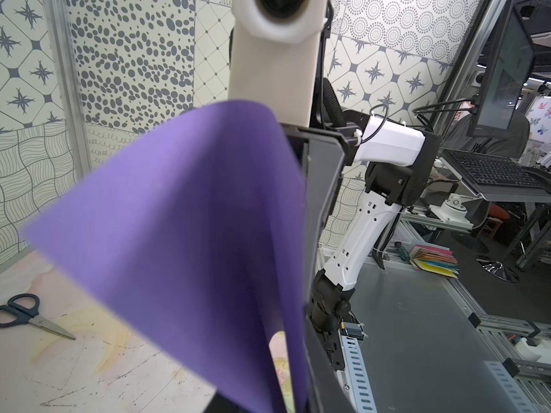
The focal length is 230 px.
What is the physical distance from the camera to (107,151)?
741mm

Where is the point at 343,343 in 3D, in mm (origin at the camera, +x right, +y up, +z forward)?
(162, -303, 552)

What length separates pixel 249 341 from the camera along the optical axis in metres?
0.073

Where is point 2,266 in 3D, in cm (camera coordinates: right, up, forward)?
(-64.8, -13.3, 55.9)

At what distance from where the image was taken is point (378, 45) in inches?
22.85

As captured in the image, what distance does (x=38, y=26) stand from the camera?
21.90 inches

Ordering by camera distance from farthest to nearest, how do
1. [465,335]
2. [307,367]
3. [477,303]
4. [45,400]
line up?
[477,303] > [465,335] > [45,400] > [307,367]

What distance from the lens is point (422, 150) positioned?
377mm

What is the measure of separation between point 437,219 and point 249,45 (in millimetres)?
1433

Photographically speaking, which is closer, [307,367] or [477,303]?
[307,367]

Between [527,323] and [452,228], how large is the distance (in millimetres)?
598

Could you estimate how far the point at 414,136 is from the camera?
35.6 cm

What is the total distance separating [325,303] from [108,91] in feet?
2.595

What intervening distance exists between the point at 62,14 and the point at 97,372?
0.783 metres

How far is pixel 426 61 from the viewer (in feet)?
1.959

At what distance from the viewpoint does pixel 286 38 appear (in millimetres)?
93

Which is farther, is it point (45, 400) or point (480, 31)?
point (480, 31)

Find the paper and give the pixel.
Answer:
(174, 221)
